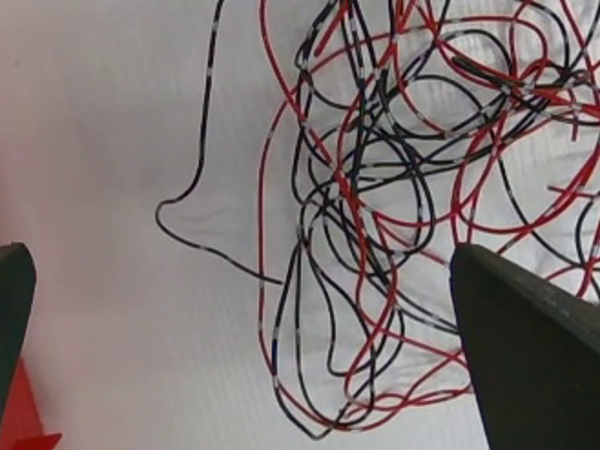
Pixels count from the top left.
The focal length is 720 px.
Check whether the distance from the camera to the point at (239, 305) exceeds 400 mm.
No
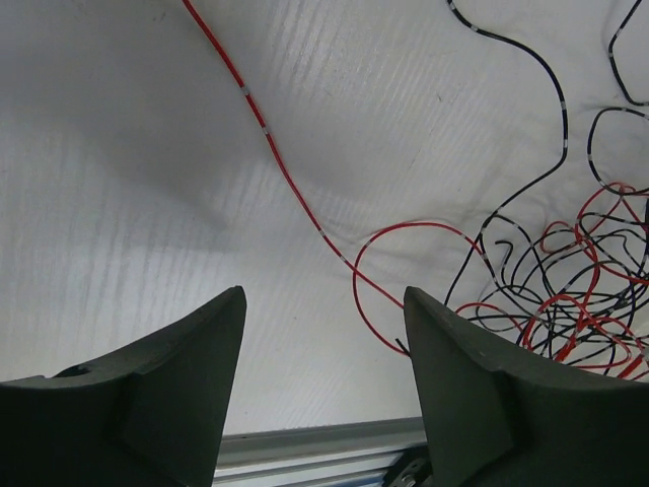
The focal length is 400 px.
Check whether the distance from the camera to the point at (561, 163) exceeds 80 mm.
Yes
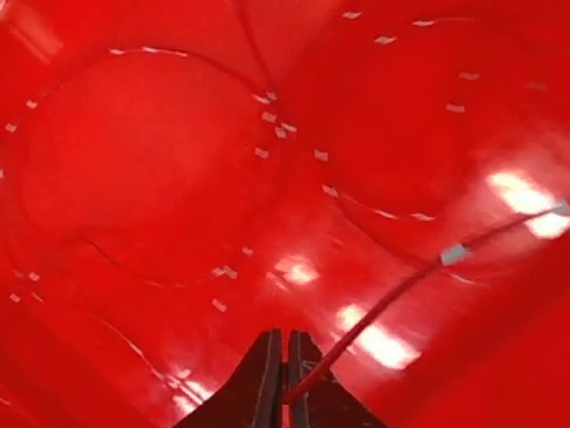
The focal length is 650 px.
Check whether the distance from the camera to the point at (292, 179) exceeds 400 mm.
No
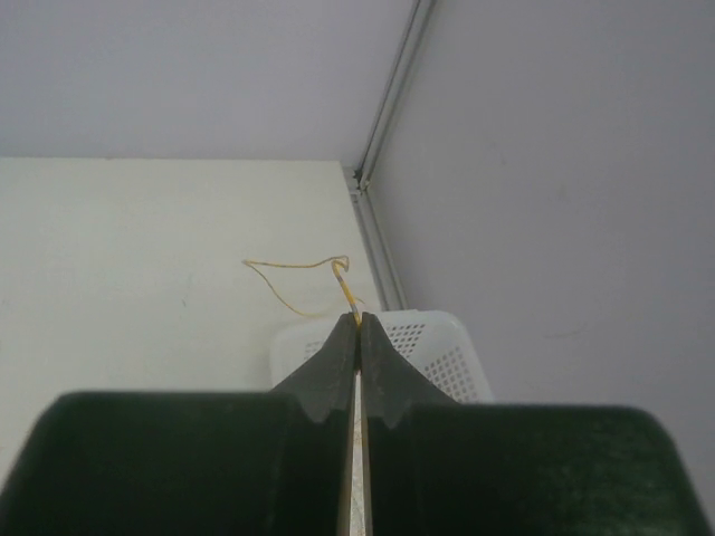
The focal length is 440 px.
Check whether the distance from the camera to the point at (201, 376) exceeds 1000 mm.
No
